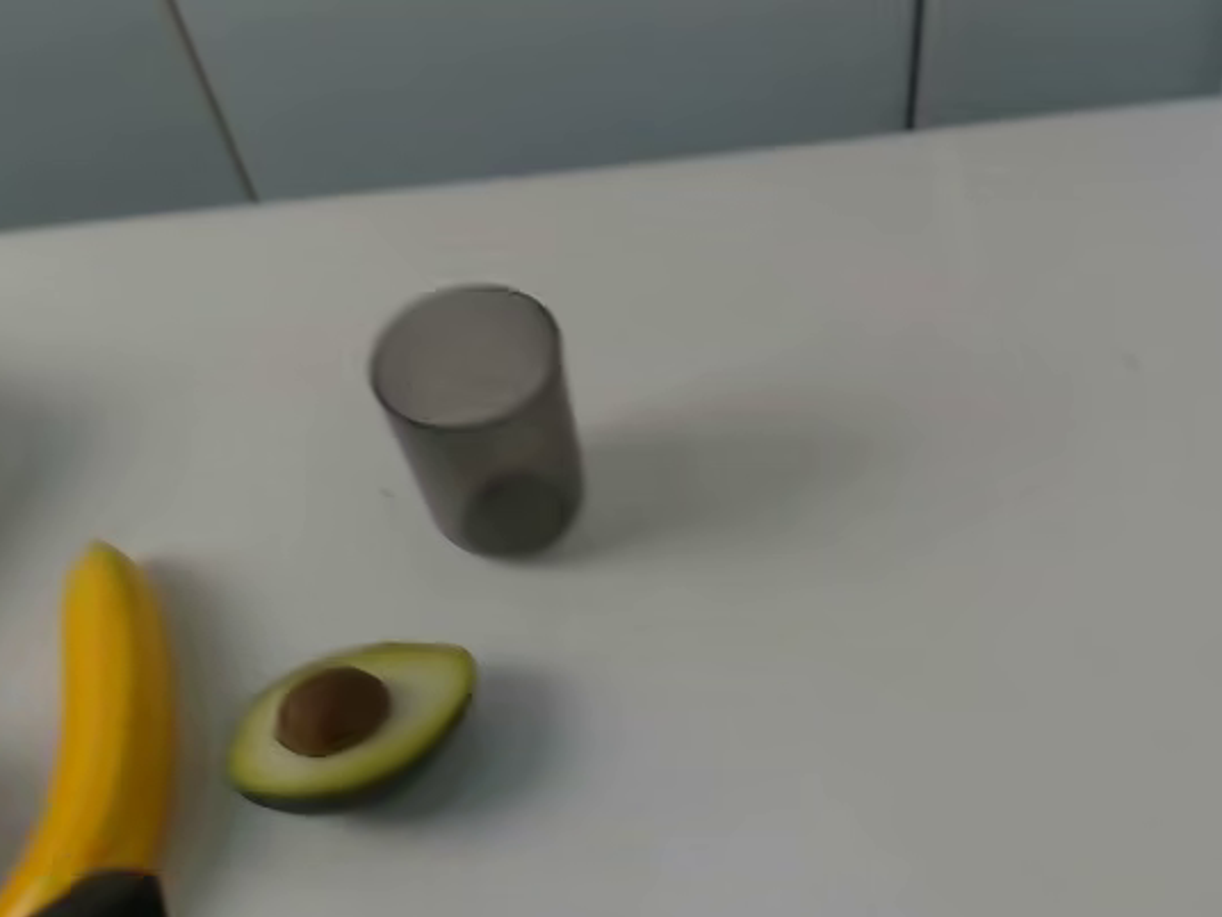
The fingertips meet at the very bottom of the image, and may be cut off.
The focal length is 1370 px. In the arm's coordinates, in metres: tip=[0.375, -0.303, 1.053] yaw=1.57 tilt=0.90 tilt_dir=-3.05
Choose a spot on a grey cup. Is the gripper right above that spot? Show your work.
Grey cup: pixel (477, 416)
Spot straight below the gripper: below the picture
Gap right in the picture ≈ -0.101 m
Gap up in the picture ≈ 0.257 m
Picture right, in the arm's axes = (cos(yaw), sin(yaw)) = (cos(1.57), sin(1.57)) = (0.001, 1.000)
Picture up, in the arm's axes = (-sin(yaw), cos(yaw)) = (-1.000, 0.001)
Move = gap right · picture right + gap up · picture up = -0.101 · (0.001, 1.000) + 0.257 · (-1.000, 0.001) = (-0.257, -0.101) m
New position = tip + move = (0.375, -0.303) + (-0.257, -0.101) = (0.118, -0.404) m
Length of the move = √((-0.257)² + (-0.101)²) = 0.276 m
Lined up (within 0.02 m)? 0.276 ≥ 0.02, so no
